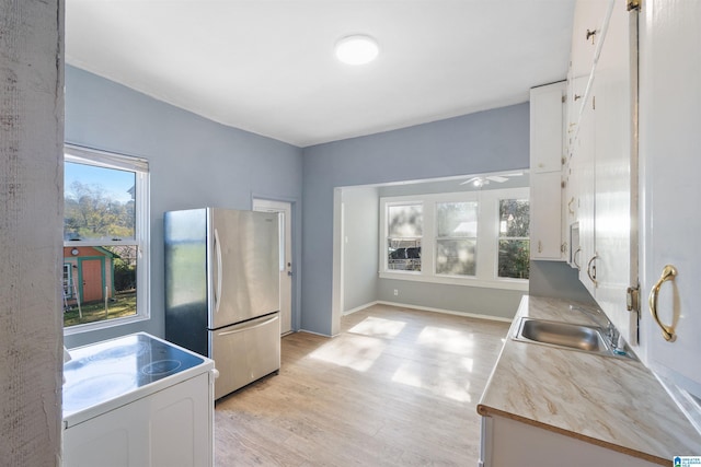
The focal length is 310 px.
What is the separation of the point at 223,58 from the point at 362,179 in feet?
6.91

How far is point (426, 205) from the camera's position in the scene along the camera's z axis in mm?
5855

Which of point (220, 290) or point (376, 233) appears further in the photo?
point (376, 233)

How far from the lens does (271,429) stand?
7.48ft

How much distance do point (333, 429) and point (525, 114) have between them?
319 cm

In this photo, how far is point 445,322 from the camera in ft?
16.5

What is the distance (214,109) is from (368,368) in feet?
10.2

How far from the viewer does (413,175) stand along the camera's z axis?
3.57 metres

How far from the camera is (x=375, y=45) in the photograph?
2033 millimetres

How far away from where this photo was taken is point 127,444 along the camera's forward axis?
1.30m

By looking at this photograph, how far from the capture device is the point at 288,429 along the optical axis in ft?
7.47

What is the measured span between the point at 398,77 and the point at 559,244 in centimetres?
188

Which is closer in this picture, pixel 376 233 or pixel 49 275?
pixel 49 275

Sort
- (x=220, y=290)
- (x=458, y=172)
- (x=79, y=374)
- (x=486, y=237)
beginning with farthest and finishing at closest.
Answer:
(x=486, y=237) → (x=458, y=172) → (x=220, y=290) → (x=79, y=374)

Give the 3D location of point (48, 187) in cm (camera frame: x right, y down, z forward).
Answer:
(-44, -7, 45)

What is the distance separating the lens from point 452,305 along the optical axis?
5.60 m

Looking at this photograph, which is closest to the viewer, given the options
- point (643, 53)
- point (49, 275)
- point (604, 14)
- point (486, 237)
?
point (49, 275)

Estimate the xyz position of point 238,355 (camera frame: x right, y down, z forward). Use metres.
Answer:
(-1.00, 1.09, 2.74)

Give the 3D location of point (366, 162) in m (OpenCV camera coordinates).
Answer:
(0.20, -0.90, 3.91)

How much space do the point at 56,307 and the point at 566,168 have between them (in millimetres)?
2799

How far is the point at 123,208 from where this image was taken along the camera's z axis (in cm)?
263

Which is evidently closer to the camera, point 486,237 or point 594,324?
point 594,324

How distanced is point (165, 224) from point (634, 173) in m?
3.15
